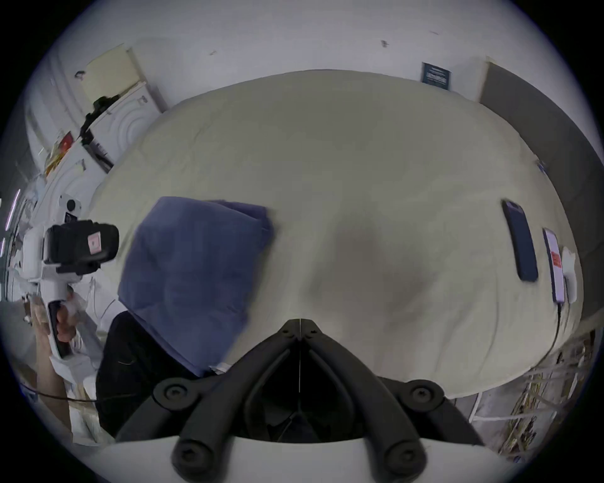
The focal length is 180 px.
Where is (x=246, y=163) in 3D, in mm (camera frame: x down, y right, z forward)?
(-137, -96, 281)

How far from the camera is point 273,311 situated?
0.178 metres

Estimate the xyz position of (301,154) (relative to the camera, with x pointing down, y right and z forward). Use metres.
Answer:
(-0.143, -0.001, 0.270)

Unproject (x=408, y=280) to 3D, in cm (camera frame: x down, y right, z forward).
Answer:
(4.1, 11.4, 16.8)

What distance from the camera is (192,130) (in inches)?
16.24

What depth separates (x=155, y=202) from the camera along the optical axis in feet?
0.941

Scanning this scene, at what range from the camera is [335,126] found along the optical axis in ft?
0.982

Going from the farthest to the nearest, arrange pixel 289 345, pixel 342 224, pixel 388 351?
pixel 342 224
pixel 388 351
pixel 289 345

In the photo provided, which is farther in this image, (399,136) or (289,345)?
(399,136)

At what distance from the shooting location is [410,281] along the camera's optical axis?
167 millimetres

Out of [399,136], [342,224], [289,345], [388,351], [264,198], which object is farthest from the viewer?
[399,136]

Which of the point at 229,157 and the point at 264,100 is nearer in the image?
the point at 229,157

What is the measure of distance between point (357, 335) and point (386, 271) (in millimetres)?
73

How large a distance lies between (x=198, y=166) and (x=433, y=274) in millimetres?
434

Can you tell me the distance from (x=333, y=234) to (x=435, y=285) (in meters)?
0.133

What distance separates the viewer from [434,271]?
0.166 metres

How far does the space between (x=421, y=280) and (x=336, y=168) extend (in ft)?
0.618

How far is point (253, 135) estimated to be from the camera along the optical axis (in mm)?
321

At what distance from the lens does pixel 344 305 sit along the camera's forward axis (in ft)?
0.558

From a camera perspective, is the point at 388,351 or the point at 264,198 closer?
the point at 388,351

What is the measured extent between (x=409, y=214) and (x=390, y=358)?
0.170 meters

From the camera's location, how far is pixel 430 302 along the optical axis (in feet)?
0.503

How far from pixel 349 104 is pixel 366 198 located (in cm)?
31.1
